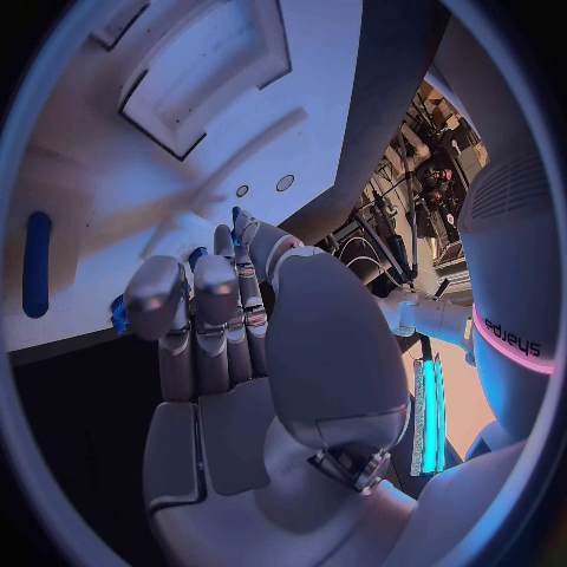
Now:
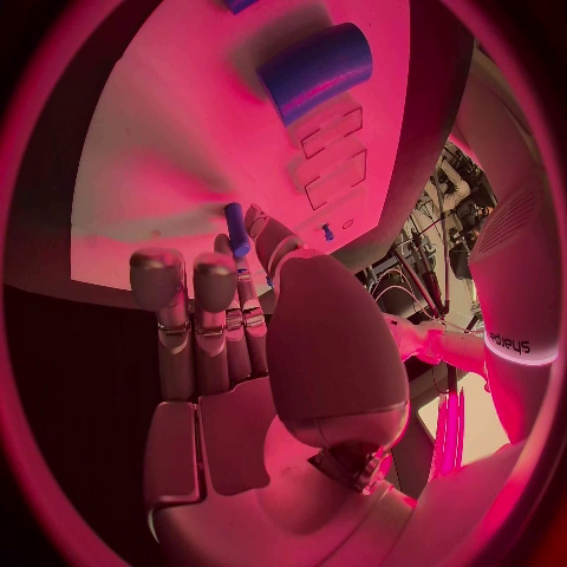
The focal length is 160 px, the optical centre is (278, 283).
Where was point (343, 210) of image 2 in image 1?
[271, 159]
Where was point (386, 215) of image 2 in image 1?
[347, 170]
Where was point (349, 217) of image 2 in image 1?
[286, 172]
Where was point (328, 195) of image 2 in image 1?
[212, 119]
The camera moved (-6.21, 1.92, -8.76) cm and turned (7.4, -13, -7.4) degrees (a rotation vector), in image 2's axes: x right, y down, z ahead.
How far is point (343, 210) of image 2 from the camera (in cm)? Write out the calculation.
Match in image 1: (271, 159)
Lens distortion: too large to triangulate
Depth ≈ 21.2 cm
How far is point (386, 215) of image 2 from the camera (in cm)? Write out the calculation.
Match in image 1: (347, 170)
Lens distortion: too large to triangulate
Depth ≈ 29.2 cm
